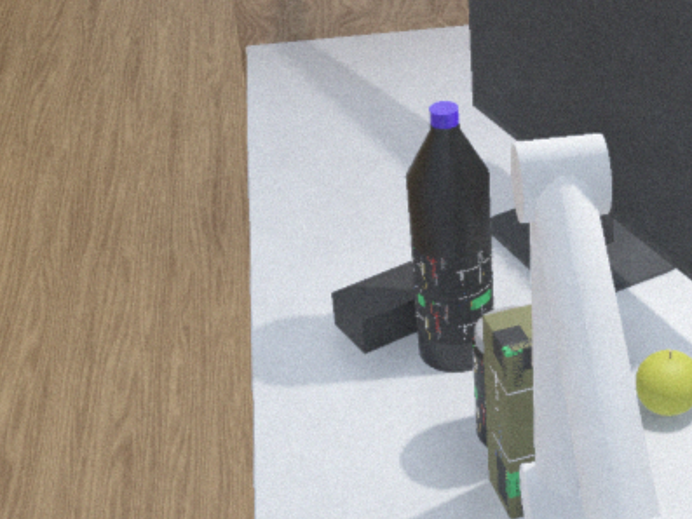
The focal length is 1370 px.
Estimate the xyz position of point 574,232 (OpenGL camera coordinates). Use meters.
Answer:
(0.159, 0.019, -0.947)

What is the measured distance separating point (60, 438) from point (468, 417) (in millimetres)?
1328

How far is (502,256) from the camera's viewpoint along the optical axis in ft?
5.603

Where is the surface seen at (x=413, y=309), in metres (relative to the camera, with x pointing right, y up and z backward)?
(0.078, -0.057, -1.574)

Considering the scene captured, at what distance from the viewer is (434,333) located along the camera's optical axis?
1.504 meters

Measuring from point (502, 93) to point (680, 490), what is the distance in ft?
2.095

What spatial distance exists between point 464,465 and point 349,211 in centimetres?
52.3

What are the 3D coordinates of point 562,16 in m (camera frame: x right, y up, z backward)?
(0.250, 0.282, -1.574)

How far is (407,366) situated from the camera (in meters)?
1.544

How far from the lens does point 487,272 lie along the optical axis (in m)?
1.472

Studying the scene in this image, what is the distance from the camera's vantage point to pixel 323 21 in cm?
226.2

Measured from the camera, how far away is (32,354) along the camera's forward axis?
2827 mm

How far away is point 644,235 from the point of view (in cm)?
155.5

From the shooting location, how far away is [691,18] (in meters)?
1.342

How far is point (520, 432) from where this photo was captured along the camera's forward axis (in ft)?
4.158
